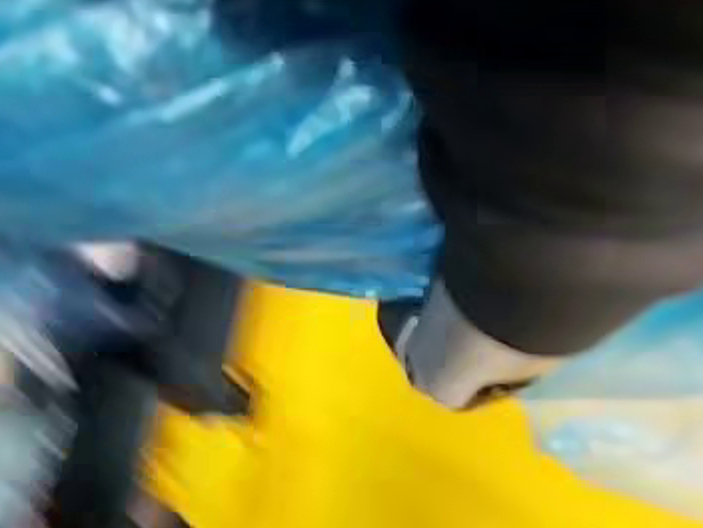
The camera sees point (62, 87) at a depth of 8 centimetres.
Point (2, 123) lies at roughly 8 centimetres from the camera.
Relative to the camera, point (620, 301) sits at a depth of 7 centimetres.
